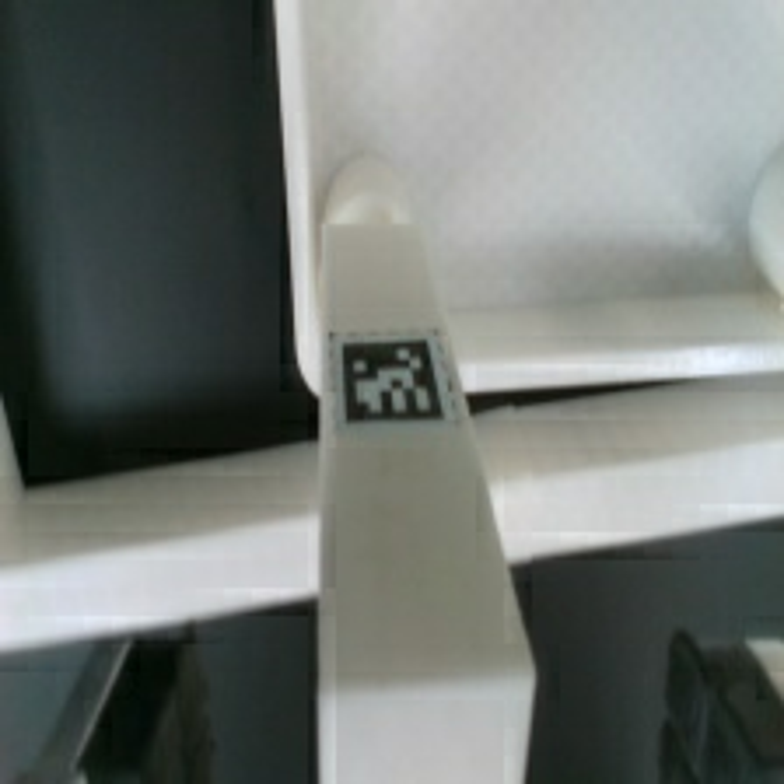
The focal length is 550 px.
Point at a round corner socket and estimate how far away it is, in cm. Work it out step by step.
Pixel: (365, 190)
Opposite edges: (330, 190), (404, 190)
Size in the image = 404 - 330 = 74 px
Physical size ≈ 2.6 cm
Depth = focal length × physical size / size in the image = 550 × 2.6 / 74 = 19.3 cm
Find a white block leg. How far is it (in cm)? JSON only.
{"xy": [425, 666], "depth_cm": 7.9}
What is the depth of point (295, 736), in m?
0.272
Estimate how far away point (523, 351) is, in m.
0.206
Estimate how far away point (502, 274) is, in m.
0.215
